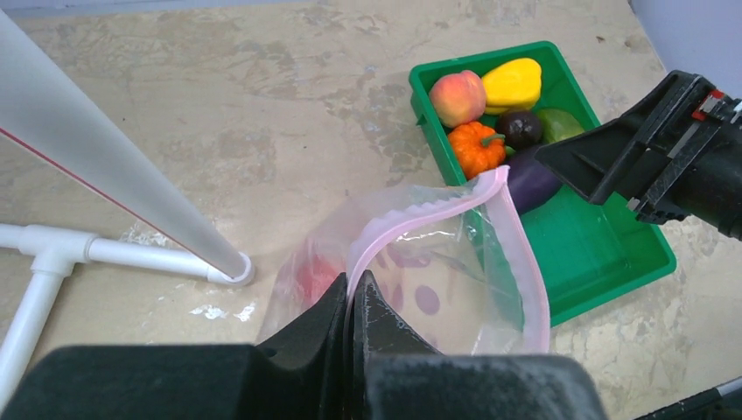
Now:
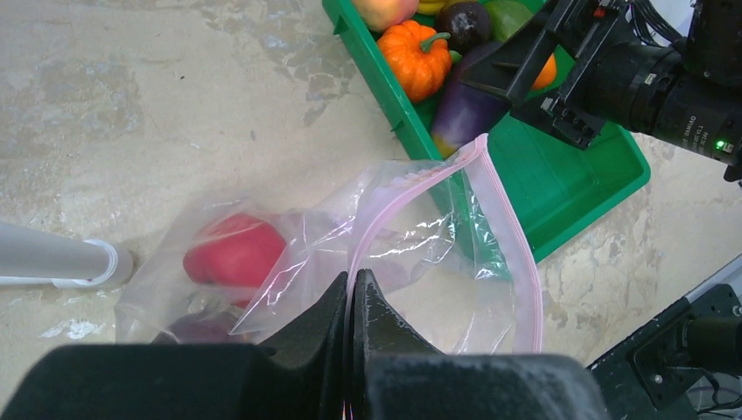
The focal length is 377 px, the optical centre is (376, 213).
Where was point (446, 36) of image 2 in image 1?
[502, 137]
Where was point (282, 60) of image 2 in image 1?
[375, 141]
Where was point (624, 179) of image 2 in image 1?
[652, 266]
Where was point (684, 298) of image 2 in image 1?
[715, 390]
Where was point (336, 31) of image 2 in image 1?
[418, 123]
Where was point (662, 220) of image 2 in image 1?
[696, 311]
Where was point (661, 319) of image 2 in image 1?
[687, 404]
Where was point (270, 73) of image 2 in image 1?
[366, 149]
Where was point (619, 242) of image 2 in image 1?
[647, 323]
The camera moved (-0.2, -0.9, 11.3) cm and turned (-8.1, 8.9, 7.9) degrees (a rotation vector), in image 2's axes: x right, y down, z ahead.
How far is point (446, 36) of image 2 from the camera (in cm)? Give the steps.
Same point in image 1: (502, 137)
Lens distortion: small
Without the rotation = (502, 137) rotated by (8.1, -8.9, -7.9) degrees = (428, 71)
Parallax in y = 71 - 36 = 35 px
Pixels from centre = 71 - 213 = -142 px
Depth = (focal length * move down - pixels from centre * move ahead) / parallax = (377 * (-0.9) - (-142) * 11.3) / 35 = (-339.3 - (-1604.6)) / 35 = 1265.3 / 35 = 36.2 cm
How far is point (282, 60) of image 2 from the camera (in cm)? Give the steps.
Same point in image 1: (375, 141)
Lens distortion: small
Without the rotation = (375, 141) rotated by (8.1, -8.9, -7.9) degrees = (301, 87)
Parallax in y = 87 - 60 = 27 px
Pixels from centre = 87 - 213 = -126 px
Depth = (focal length * move down - pixels from centre * move ahead) / parallax = (377 * (-0.9) - (-126) * 11.3) / 27 = (-339.3 - (-1423.8)) / 27 = 1084.5 / 27 = 40.2 cm
